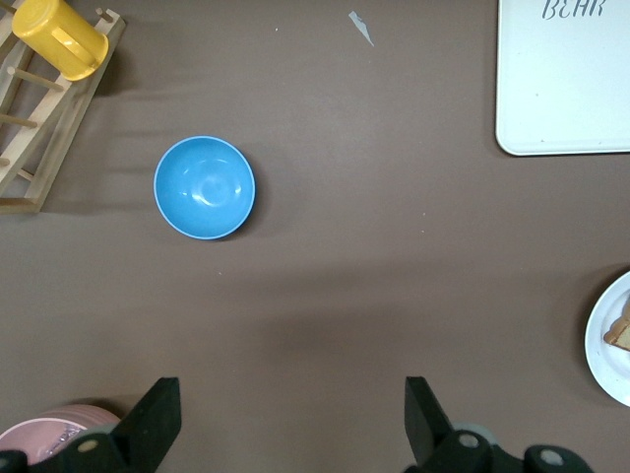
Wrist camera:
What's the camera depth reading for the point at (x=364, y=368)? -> ~57.1 cm.
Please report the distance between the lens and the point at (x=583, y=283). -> ~54.6 cm.
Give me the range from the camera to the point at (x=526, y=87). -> ~51.6 cm.
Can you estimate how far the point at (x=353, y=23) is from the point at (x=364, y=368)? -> ~48.9 cm.
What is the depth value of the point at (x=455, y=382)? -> ~56.9 cm.
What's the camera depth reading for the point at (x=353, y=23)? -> ~51.4 cm.
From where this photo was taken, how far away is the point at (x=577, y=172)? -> ~52.8 cm.
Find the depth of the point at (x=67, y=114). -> ~52.3 cm.
